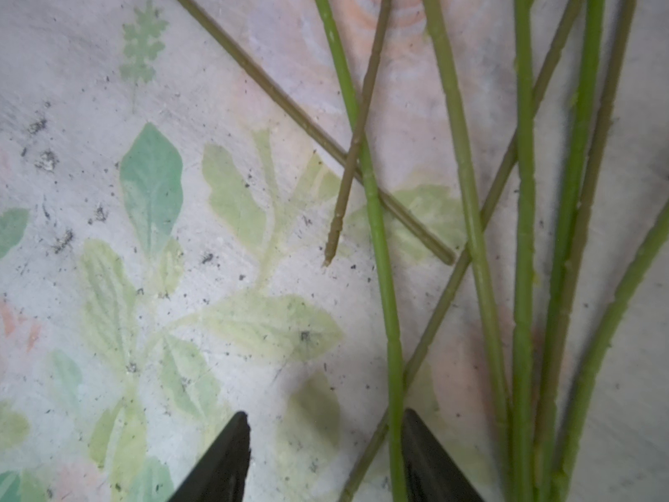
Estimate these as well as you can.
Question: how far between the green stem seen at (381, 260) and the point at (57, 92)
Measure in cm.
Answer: 16.6cm

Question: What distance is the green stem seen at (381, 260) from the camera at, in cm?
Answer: 10.9cm

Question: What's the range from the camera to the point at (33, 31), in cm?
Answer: 13.1cm

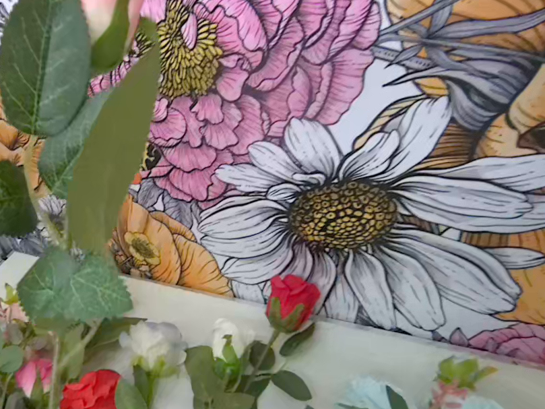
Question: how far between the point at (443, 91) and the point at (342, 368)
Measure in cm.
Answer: 26.6cm

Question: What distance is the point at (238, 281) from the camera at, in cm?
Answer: 62.0cm

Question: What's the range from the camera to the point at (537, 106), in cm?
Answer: 41.7cm

